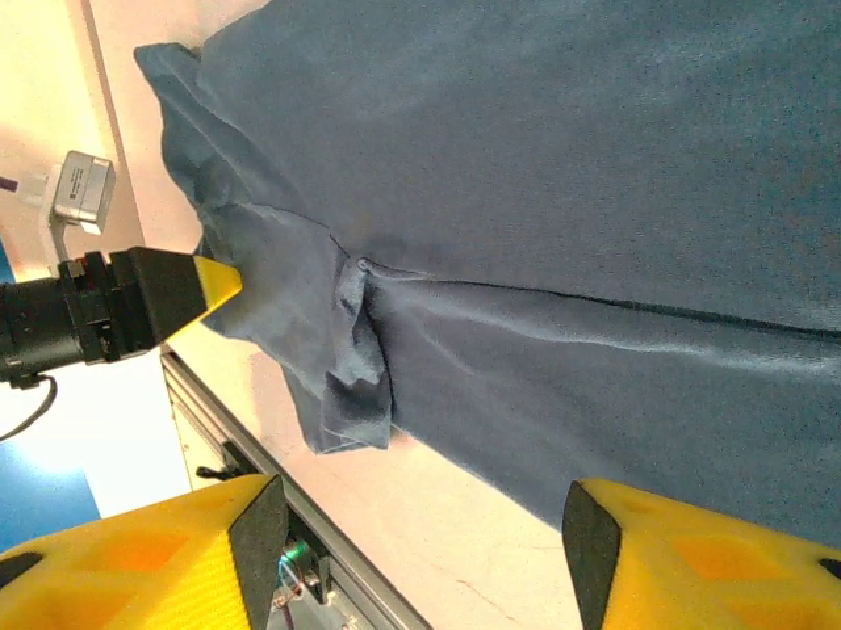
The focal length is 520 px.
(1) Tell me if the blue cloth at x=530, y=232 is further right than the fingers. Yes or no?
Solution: Yes
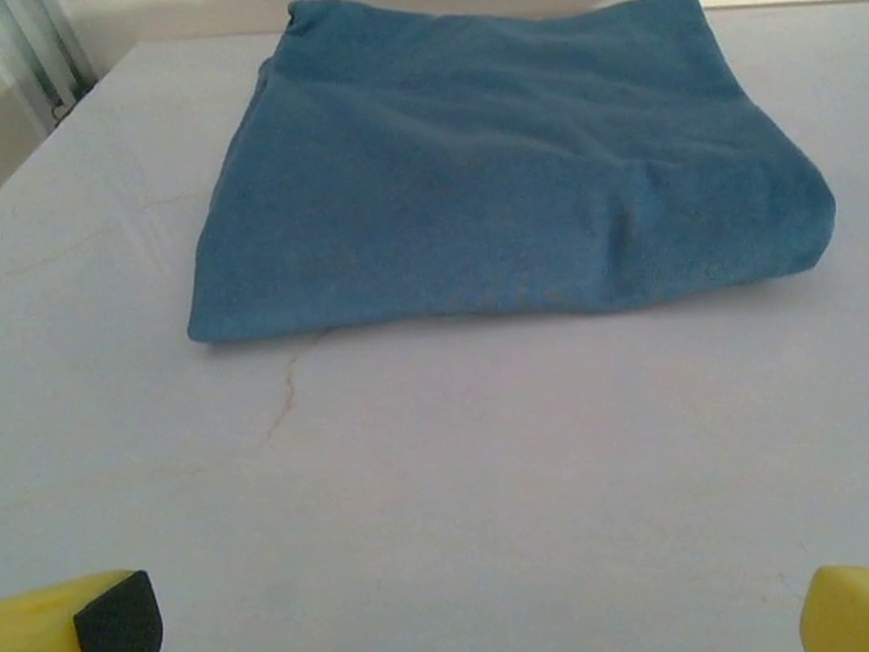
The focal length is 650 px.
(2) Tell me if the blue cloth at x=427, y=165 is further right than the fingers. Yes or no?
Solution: No
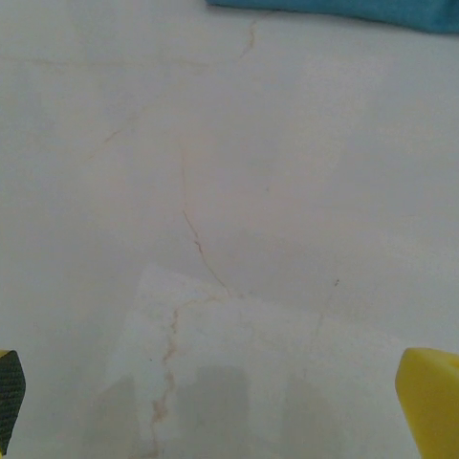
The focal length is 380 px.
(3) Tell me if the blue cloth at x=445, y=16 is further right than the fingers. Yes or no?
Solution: Yes
